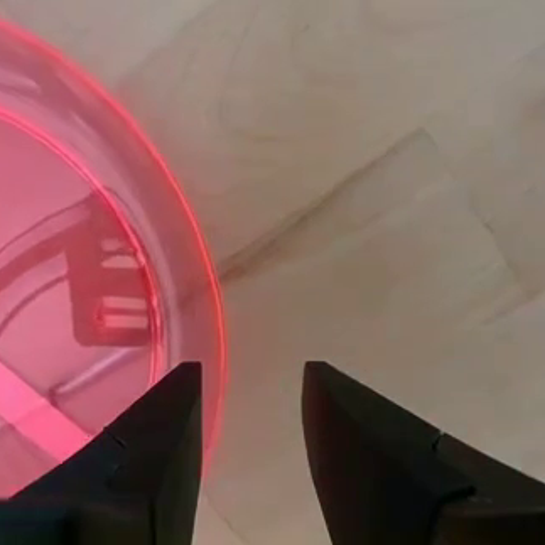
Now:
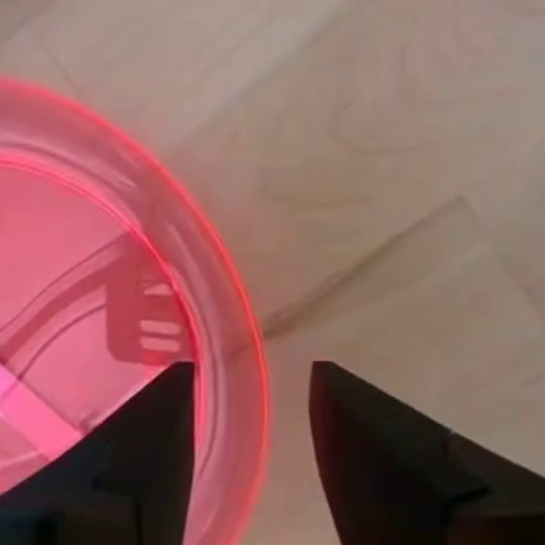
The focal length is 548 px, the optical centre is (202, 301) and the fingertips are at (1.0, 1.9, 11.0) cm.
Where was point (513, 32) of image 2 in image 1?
out of view
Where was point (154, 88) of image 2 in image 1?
[102, 12]
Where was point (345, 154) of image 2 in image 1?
[302, 84]
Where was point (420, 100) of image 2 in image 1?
[382, 24]
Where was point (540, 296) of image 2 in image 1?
[502, 231]
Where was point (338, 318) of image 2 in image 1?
[296, 258]
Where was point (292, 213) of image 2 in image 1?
[248, 149]
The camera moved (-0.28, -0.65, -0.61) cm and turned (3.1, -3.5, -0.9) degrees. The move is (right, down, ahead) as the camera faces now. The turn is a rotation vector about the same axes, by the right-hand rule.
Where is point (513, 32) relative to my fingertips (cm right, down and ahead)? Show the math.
Match in image 1: out of view, so can't triangulate
Depth ≈ 11.5 cm
Right of the camera = (x - centre x) · depth / focal length = (513 - 202) · 11.5 / 548 = 6.5 cm
Down from the camera = (y - centre y) · depth / focal length = (32 - 301) · 11.5 / 548 = -5.6 cm
Offset = (right, down, depth) - fingertips = (6.5, -5.6, 11.5) - (1.0, 1.9, 11.0) = (5.5, -7.5, 0.5) cm
If I closed now, would that point be between the fingertips? no
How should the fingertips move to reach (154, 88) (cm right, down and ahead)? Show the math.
Match in image 1: (102, 12)
Lens distortion: small
Corrected for the turn = (102, 12) rotated by (-3.1, 3.5, 0.9) degrees = (143, 50)
Shift in y = 50 - 88 = -38 px
Pixels from centre = 50 - 301 = -251 px
Depth = (focal length · move down - pixels from centre · move ahead) / shift = (548 · (-0.65) - (-251) · (-0.61)) / (-38) = (-356.2 - 153.11) / (-38) = -509.31 / (-38) = 13.4 cm
Right of the camera = (x - centre x) · depth / focal length = (154 - 202) · 13.4 / 548 = -1.2 cm
Down from the camera = (y - centre y) · depth / focal length = (88 - 301) · 13.4 / 548 = -5.2 cm
Offset = (right, down, depth) - fingertips = (-1.2, -5.2, 13.4) - (1.0, 1.9, 11.0) = (-2.2, -7.1, 2.4) cm
If I closed now, would that point be between the fingertips? no
